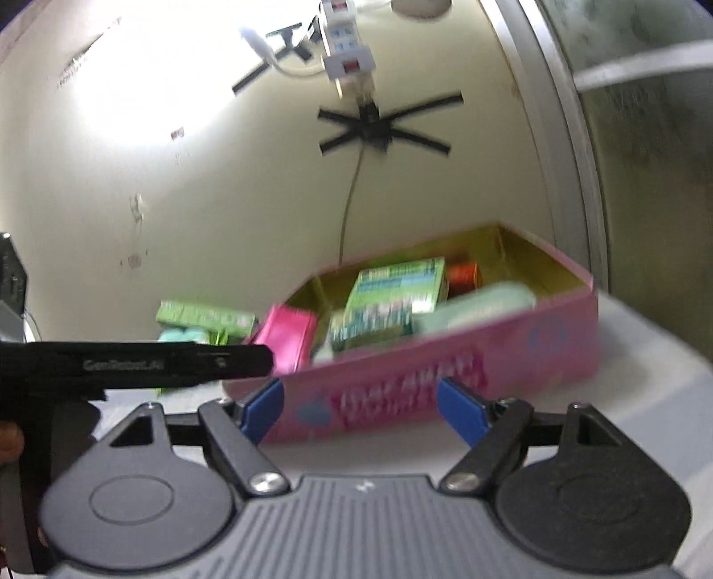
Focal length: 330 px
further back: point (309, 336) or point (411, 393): point (309, 336)
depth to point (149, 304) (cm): 54.2
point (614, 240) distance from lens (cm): 36.1
